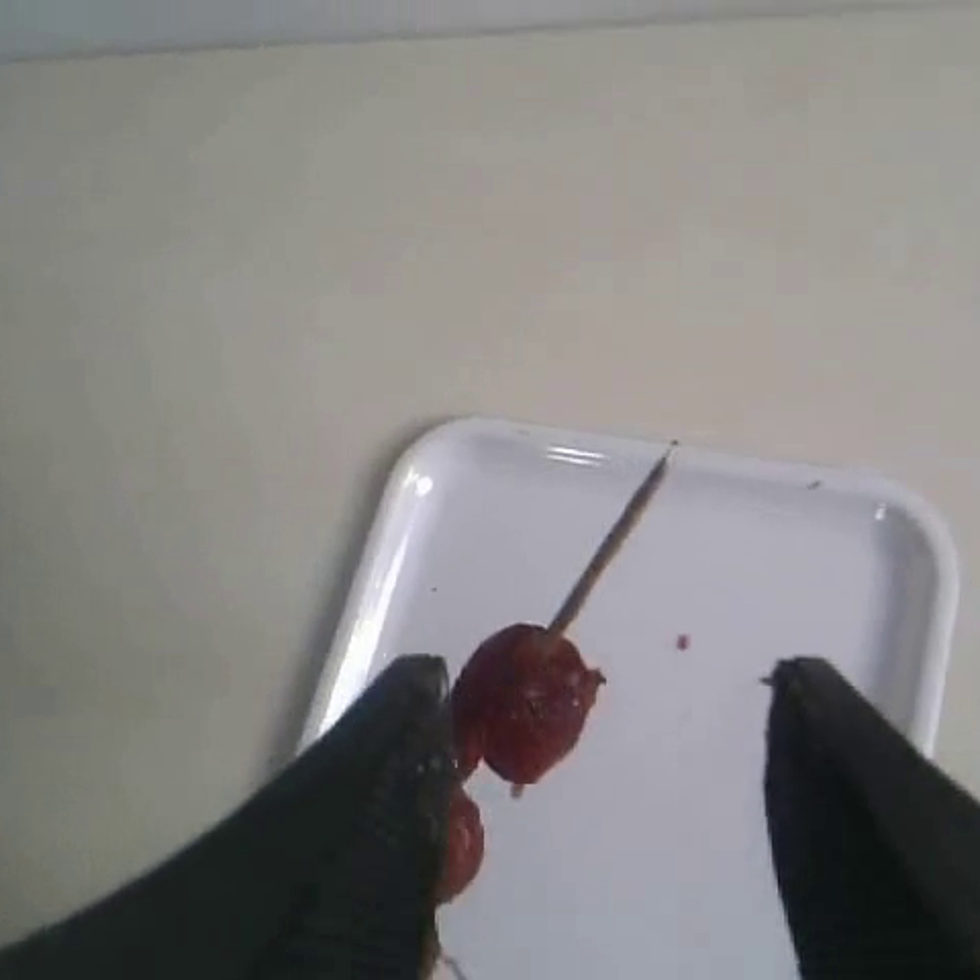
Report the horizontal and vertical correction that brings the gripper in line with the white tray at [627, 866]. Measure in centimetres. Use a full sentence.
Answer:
The offset is 0.8 centimetres to the right and 15.4 centimetres down.
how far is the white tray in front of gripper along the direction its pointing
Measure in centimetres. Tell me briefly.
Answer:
14.3 centimetres forward.
